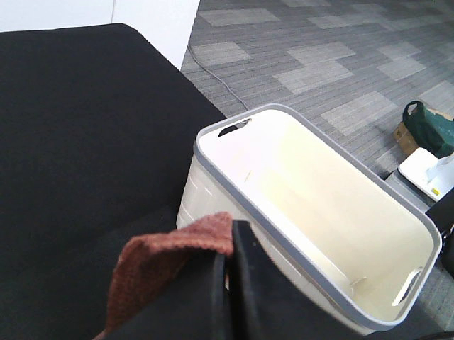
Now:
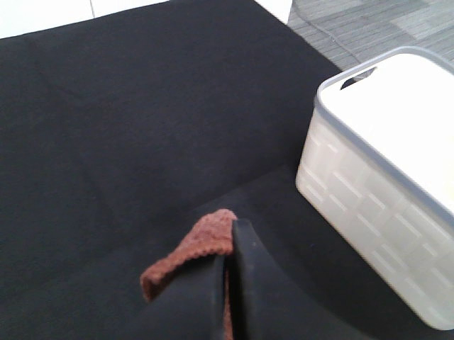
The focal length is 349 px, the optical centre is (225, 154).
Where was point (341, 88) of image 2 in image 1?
[219, 135]
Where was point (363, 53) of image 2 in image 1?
[250, 101]
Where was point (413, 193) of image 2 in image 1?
[273, 235]
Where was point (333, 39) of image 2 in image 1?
[225, 86]
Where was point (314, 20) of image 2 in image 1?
[208, 66]
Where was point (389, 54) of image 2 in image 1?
[260, 109]
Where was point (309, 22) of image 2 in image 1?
[204, 67]
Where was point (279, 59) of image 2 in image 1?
[169, 101]
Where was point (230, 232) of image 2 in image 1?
on the gripper
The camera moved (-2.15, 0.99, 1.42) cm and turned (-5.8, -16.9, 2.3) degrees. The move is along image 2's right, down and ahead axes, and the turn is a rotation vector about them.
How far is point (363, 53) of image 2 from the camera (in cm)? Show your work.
Same point in image 1: (250, 101)
Lens distortion: small
With the camera's turn undone = (250, 101) rotated by (5.8, 16.9, -2.3) degrees = (358, 56)
Shift in x = 358 - 363 = -5 px, too small to triangulate
Depth ≈ 211.5 cm
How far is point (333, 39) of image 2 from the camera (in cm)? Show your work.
Same point in image 1: (225, 86)
Lens distortion: small
With the camera's turn undone = (225, 86) rotated by (5.8, 16.9, -2.3) degrees = (329, 42)
Shift in x = 329 - 333 = -4 px, too small to triangulate
Depth ≈ 219.0 cm
